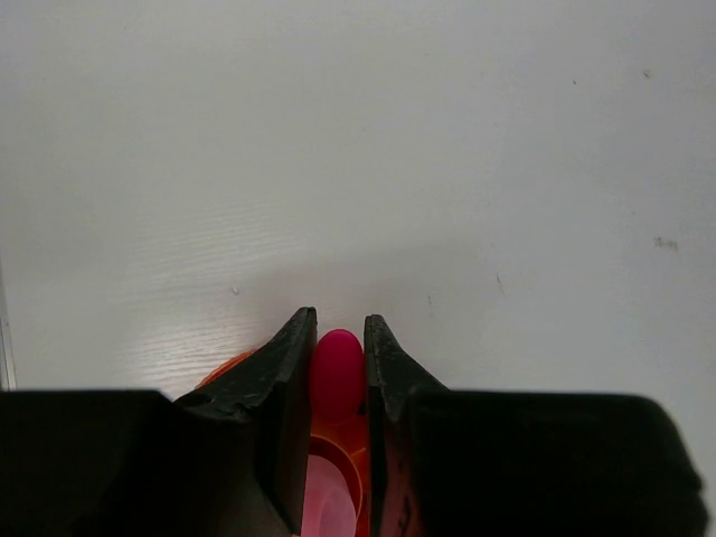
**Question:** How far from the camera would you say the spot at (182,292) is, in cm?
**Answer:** Around 33 centimetres

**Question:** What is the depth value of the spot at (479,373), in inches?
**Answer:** Around 14 inches

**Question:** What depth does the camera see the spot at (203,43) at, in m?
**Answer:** Around 0.35 metres

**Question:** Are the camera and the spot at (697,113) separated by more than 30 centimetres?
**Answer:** Yes

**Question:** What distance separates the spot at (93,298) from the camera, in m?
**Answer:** Around 0.31 metres

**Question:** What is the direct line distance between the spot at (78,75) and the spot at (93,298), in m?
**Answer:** Around 0.17 metres

